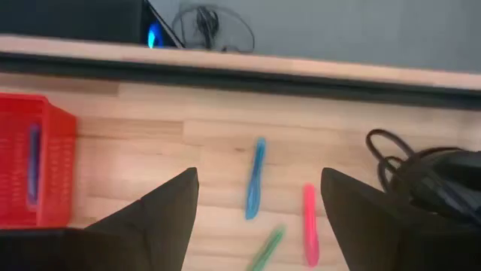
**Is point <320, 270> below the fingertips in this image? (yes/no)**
Yes.

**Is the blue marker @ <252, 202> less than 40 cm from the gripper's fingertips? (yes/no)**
Yes.

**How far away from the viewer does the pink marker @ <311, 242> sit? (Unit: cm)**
Approximately 27 cm.

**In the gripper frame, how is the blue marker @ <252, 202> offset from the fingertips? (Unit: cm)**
1 cm right, then 11 cm down, then 13 cm forward.

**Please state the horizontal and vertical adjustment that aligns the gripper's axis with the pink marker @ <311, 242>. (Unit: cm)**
7 cm right, then 15 cm down.

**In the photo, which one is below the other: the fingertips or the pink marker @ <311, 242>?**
The pink marker @ <311, 242>.

